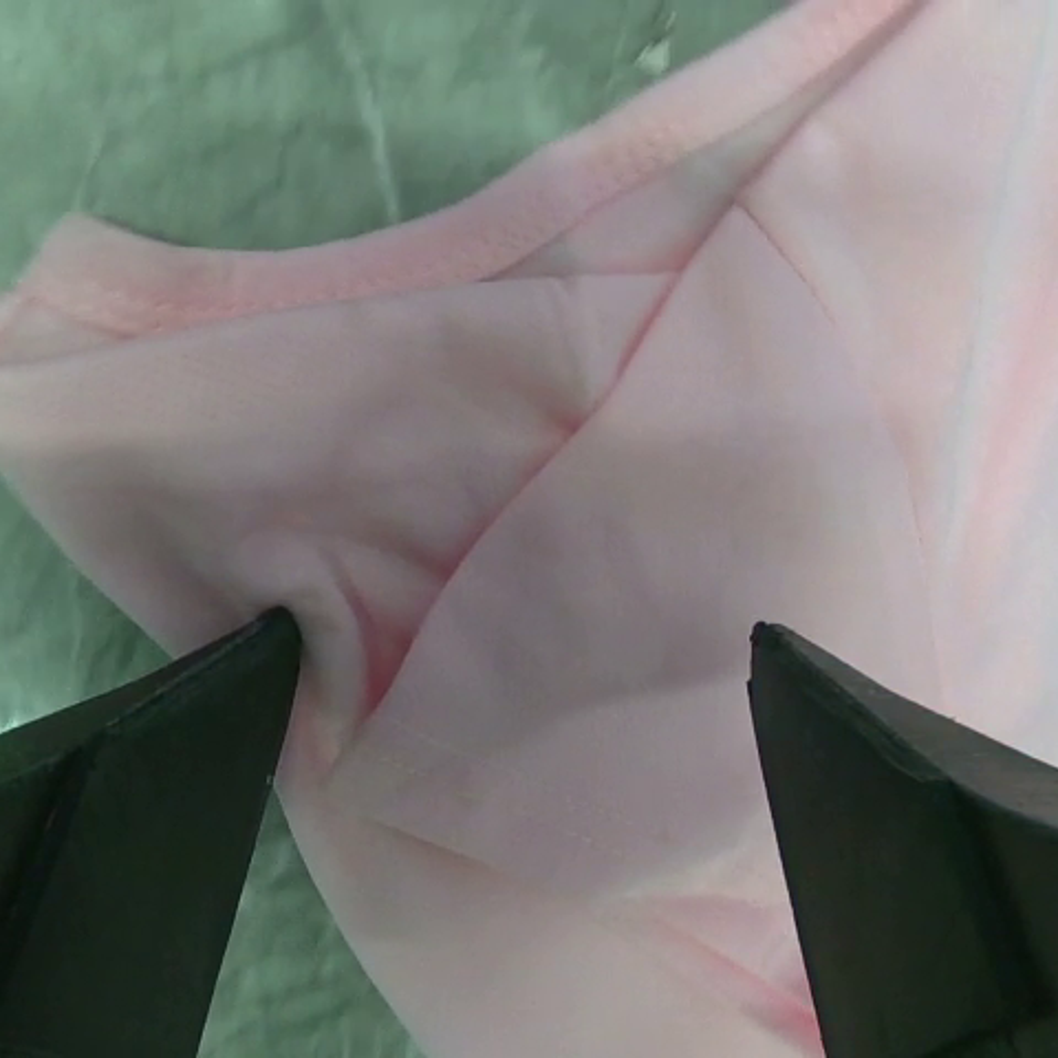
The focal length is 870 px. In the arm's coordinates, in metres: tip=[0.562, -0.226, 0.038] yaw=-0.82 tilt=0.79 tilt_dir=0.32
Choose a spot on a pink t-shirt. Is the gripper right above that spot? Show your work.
Pink t-shirt: pixel (783, 347)
Going straight down, the gripper lands at: (493, 617)
Error right in the picture ≈ 0.058 m
Error up in the picture ≈ 0.050 m
Picture right, in the arm's axes = (cos(yaw), sin(yaw)) = (cos(-0.82), sin(-0.82)) = (0.682, -0.731)
Picture up, in the arm's axes = (-sin(yaw), cos(yaw)) = (0.731, 0.682)
Move = error right · picture right + error up · picture up = 0.058 · (0.682, -0.731) + 0.050 · (0.731, 0.682) = (0.076, -0.008) m
Goal = tip + move = (0.562, -0.226) + (0.076, -0.008) = (0.638, -0.234) m
Length of the move = √(0.076² + (-0.008)²) = 0.076 m
Lined up (within 0.02 m)? 0.076 ≥ 0.02, so no
